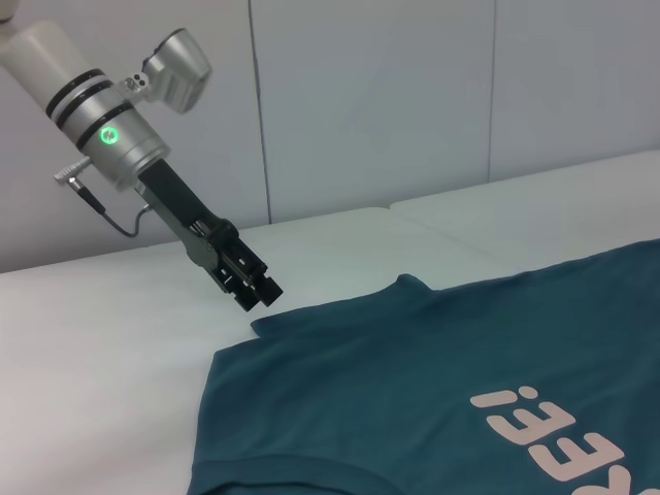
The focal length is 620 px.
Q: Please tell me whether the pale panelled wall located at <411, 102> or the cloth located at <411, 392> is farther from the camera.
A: The pale panelled wall is the farther one.
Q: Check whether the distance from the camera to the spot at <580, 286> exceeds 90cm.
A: No
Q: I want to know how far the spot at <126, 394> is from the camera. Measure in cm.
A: Estimated at 49.8cm.
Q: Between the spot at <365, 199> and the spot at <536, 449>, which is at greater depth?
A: The spot at <365, 199> is the more distant one.
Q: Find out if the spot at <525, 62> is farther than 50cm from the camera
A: Yes
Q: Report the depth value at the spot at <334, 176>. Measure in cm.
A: The spot at <334, 176> sits about 94.6cm away.
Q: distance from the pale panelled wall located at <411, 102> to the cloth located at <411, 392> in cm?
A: I'd say 59.2cm.
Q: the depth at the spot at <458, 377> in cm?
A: Roughly 48.6cm.
